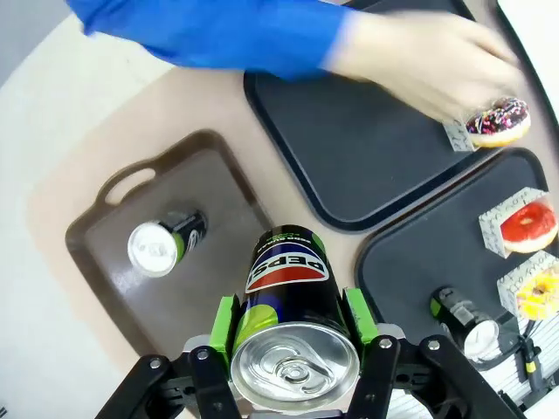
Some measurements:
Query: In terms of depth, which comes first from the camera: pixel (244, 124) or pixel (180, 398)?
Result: pixel (180, 398)
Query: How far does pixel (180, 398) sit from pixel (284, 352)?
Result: 41 mm
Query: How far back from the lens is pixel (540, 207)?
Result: 324 mm
